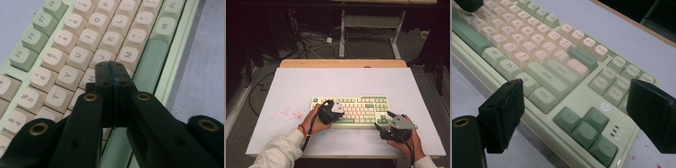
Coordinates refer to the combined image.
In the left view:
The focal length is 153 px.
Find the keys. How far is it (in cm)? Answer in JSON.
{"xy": [64, 38], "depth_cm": 12.9}
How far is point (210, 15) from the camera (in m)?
0.154
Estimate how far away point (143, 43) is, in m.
0.123
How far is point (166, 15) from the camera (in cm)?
13.0
